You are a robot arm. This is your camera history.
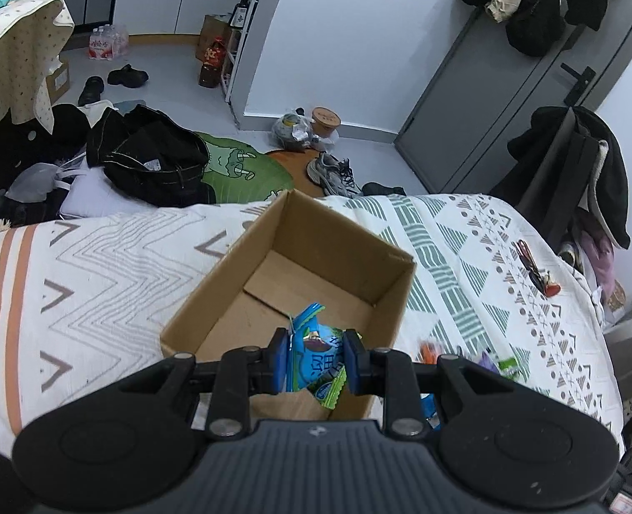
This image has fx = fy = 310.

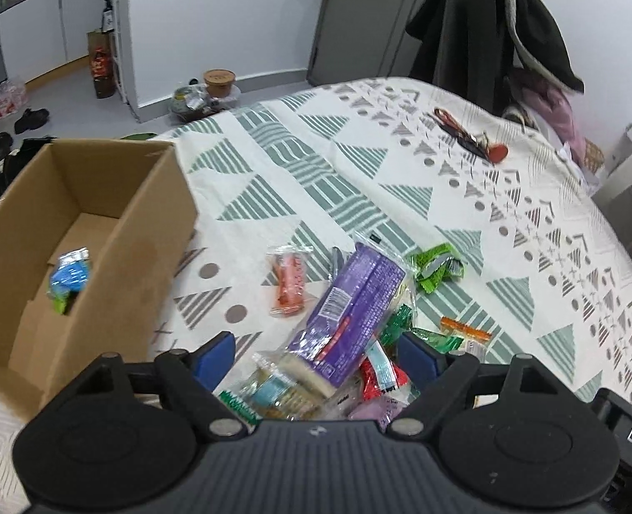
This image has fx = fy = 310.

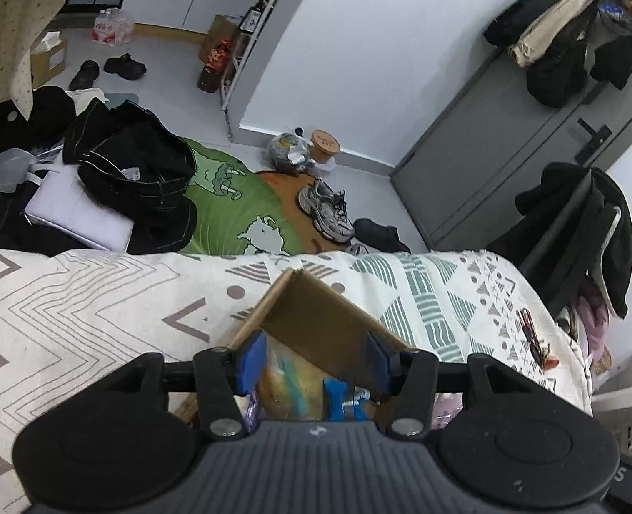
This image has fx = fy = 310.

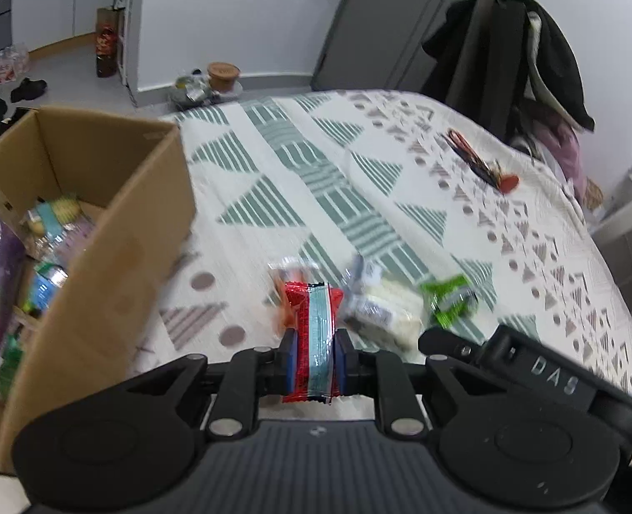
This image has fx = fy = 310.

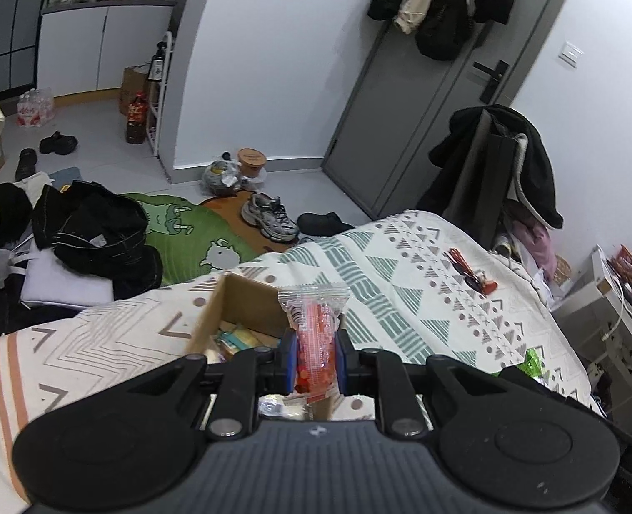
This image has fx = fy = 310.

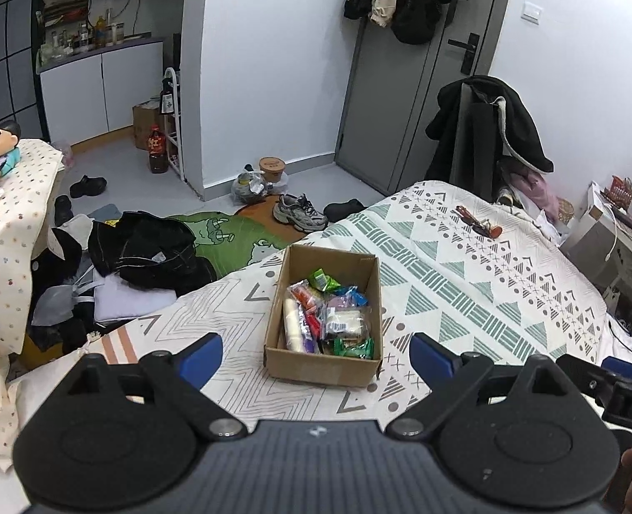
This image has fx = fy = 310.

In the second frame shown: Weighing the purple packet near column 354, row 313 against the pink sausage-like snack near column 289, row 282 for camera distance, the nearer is the purple packet.
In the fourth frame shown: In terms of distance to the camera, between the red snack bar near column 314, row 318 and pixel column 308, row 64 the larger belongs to pixel column 308, row 64.
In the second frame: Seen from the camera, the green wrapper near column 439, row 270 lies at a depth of 26.3 cm.
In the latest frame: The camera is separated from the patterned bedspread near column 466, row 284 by 61.3 cm.
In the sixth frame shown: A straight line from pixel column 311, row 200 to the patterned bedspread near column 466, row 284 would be 111.9 cm long.
